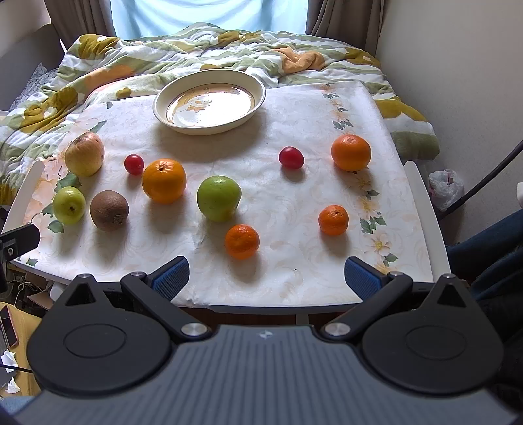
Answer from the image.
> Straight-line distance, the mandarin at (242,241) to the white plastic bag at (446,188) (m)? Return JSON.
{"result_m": 0.77}
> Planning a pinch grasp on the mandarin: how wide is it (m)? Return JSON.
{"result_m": 0.04}
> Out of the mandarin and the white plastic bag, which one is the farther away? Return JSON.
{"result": "white plastic bag"}
